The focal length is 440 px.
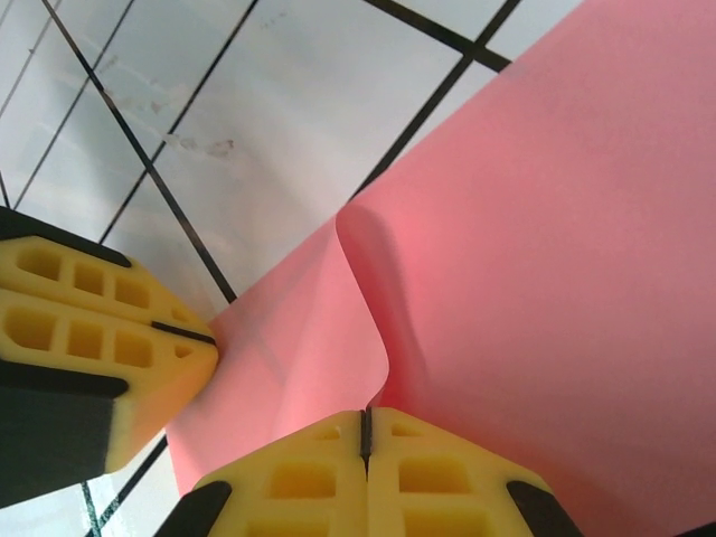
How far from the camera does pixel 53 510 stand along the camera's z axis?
6.92 inches

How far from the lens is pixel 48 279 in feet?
0.390

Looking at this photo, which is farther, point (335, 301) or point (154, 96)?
point (154, 96)

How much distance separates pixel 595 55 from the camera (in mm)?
96

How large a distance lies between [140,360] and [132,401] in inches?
0.74

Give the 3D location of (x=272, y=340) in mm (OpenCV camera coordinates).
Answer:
(-25, 20, 130)

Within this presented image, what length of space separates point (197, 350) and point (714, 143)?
13.2 centimetres

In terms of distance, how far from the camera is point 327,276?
0.407 feet

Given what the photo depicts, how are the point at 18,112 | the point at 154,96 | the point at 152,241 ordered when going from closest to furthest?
the point at 152,241 < the point at 154,96 < the point at 18,112

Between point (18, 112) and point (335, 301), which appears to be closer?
point (335, 301)

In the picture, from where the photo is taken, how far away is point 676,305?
7.9 cm

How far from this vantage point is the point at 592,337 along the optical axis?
86mm

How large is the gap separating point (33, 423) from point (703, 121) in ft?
0.487

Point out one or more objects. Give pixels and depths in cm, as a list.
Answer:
- paper (537, 224): 9.6 cm

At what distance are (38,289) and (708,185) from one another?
146 mm

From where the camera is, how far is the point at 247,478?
65mm

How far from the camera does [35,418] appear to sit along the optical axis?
0.305 ft

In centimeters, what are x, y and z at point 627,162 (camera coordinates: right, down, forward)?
(5.4, -2.2, 8.9)
